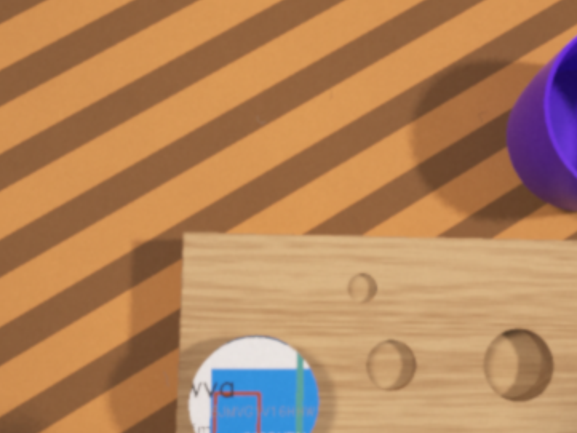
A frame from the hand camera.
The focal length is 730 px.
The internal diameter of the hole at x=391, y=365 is 0.7 in.
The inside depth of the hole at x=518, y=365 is 0.5 in.
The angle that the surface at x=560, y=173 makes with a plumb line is 0°.
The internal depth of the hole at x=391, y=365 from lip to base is 0.2 in.
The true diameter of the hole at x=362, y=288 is 0.4 in.
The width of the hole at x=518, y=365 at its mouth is 1.0 in.
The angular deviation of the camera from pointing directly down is 7°.
